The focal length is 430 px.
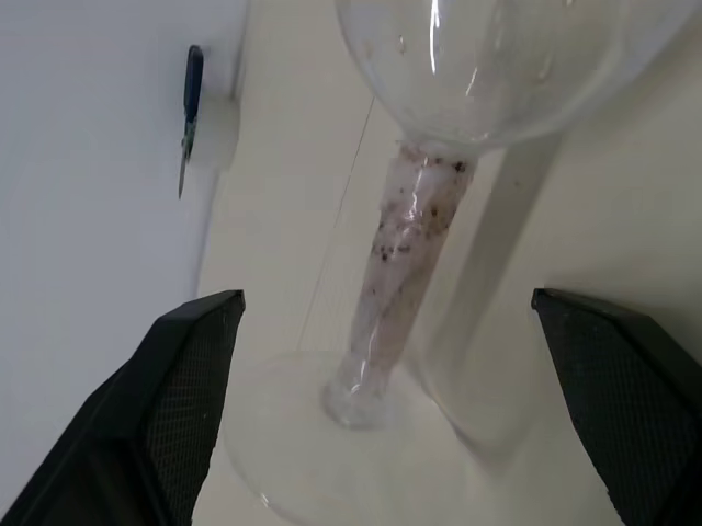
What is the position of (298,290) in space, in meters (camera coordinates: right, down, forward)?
(-0.028, 0.017, 0.269)

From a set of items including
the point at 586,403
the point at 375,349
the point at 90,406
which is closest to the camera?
the point at 90,406

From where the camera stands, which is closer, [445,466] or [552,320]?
[552,320]

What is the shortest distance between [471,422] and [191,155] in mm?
414

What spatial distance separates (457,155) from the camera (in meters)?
0.093

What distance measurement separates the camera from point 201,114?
0.434 meters

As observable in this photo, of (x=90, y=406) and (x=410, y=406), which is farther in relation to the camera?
(x=410, y=406)

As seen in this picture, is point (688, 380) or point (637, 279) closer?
point (688, 380)

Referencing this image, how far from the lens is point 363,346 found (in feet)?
0.419

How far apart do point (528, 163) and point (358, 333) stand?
0.218 ft

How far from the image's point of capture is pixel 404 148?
98 mm

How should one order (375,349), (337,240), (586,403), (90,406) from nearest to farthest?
(90,406) → (586,403) → (375,349) → (337,240)

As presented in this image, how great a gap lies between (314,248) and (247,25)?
31.5 centimetres

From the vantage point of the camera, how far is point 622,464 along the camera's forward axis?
7.2cm

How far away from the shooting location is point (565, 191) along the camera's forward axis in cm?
10.5

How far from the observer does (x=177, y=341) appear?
6.9 centimetres

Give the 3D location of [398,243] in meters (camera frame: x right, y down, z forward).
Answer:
(0.013, -0.005, 0.103)

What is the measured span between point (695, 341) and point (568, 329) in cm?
2.5

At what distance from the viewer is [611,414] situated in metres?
0.074

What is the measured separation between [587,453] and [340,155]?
0.613 feet

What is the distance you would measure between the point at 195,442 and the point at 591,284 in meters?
0.089

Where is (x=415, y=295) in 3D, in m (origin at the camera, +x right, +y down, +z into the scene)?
(0.018, 0.008, 0.112)

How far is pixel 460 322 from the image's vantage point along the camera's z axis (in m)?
0.135
